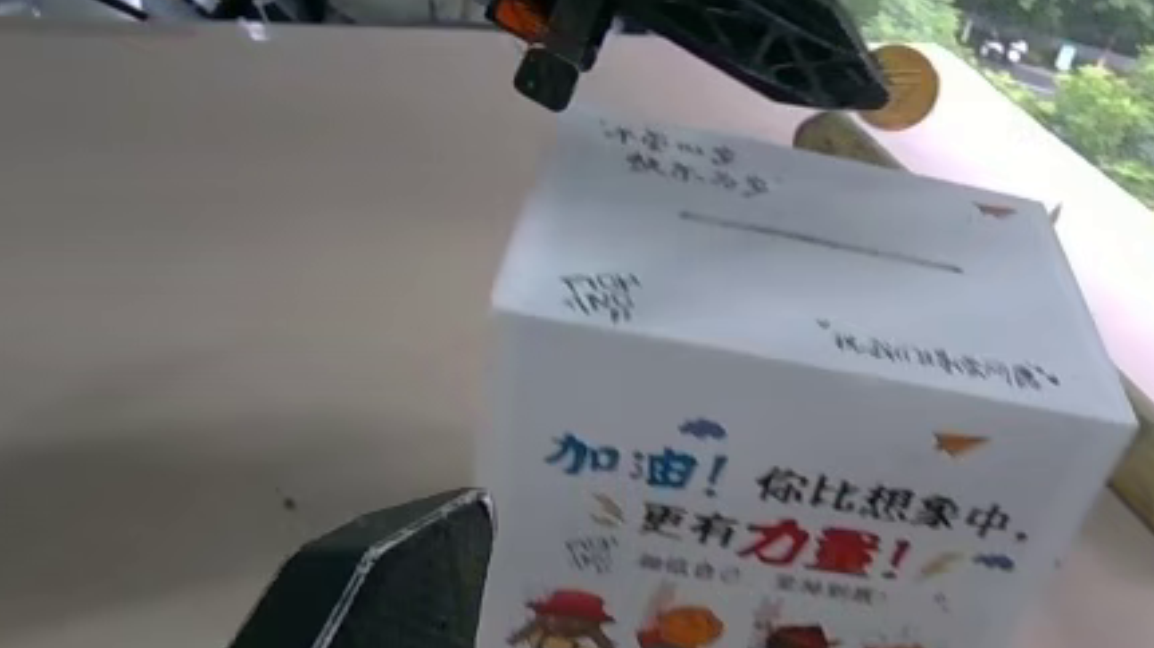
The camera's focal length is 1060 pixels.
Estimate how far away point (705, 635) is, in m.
0.337
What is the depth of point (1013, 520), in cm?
31.0
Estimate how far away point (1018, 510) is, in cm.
30.6
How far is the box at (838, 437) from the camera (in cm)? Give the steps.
Physical size ≈ 17.2 cm
Edges: (490, 392), (1109, 472)
Size in pixels = √((1109 − 490)² + (472 − 392)²) = 624 px
Distance = focal length × physical size / size in pixels = 1060 × 17.2 / 624 = 29.2 cm
